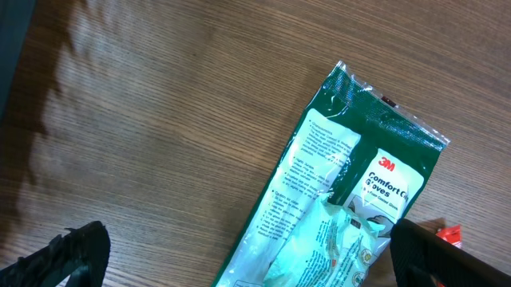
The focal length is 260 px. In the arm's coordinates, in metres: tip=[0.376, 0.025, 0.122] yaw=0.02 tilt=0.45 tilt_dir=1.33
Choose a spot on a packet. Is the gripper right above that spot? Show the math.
Packet: pixel (361, 154)
Where the gripper would land: (236, 178)
Offset right in the image ~ 0.109 m
Offset up in the image ~ 0.023 m
Image right, in the arm's axes = (cos(yaw), sin(yaw)) = (cos(0.02), sin(0.02)) = (1.000, 0.020)
Image up, in the arm's axes = (-sin(yaw), cos(yaw)) = (-0.020, 1.000)
Move = offset right * image right + offset up * image up = 0.109 * (1.000, 0.020) + 0.023 * (-0.020, 1.000) = (0.109, 0.025) m
New position = tip + move = (0.376, 0.025) + (0.109, 0.025) = (0.485, 0.050) m
Distance to move = sqrt(0.109**2 + 0.025**2) = 0.112 m
Lined up (within 0.02 m)? 0.112 >= 0.02, so no
